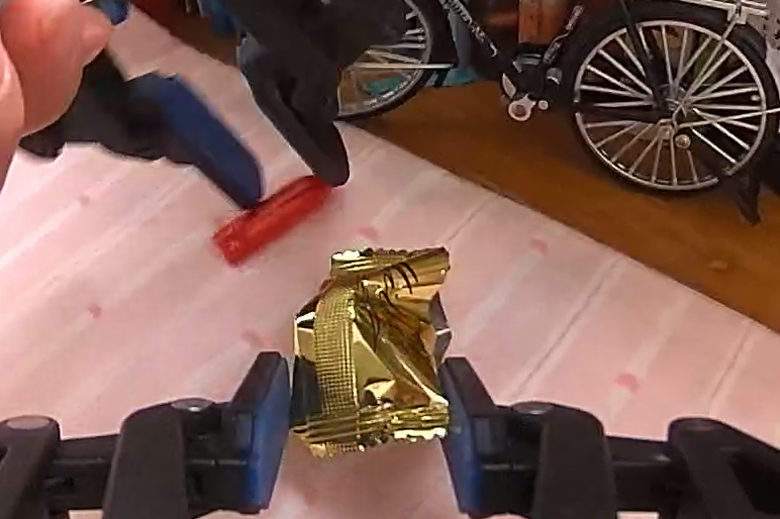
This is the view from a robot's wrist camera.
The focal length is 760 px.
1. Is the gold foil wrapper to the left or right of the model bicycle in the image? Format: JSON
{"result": "left"}
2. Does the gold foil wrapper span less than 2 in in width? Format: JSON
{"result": true}
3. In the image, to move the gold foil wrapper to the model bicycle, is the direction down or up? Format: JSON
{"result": "up"}
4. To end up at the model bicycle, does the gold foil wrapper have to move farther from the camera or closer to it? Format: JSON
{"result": "farther"}
